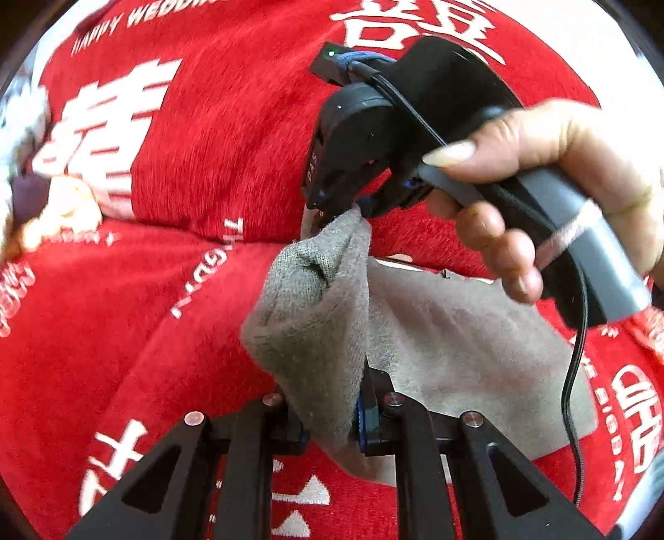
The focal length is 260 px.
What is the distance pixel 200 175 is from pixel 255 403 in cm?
31.4

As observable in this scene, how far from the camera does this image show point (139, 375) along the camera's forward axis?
17.0 centimetres

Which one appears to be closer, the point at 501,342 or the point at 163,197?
the point at 501,342

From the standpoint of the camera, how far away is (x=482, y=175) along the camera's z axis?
8.1 cm

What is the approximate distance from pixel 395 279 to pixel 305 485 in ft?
0.85

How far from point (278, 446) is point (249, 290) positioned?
8.98 inches

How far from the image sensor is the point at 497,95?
63mm

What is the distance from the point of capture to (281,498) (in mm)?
113

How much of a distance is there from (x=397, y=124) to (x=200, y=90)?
0.33 meters

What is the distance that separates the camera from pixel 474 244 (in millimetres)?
105

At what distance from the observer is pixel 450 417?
0.239 ft

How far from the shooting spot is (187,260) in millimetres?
314

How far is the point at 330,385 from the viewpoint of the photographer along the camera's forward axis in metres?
0.07

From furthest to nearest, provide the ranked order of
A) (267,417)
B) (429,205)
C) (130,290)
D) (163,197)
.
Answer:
(163,197), (130,290), (429,205), (267,417)

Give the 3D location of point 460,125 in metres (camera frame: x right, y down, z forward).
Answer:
(0.049, -0.062, 0.078)

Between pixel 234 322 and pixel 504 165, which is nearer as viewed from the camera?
pixel 504 165

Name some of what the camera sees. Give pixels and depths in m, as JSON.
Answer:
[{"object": "garment", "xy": [457, 353], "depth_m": 0.222}, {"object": "red blanket", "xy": [187, 166], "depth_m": 0.274}]

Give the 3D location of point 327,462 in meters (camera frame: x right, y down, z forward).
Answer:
(-0.004, 0.118, 0.139)
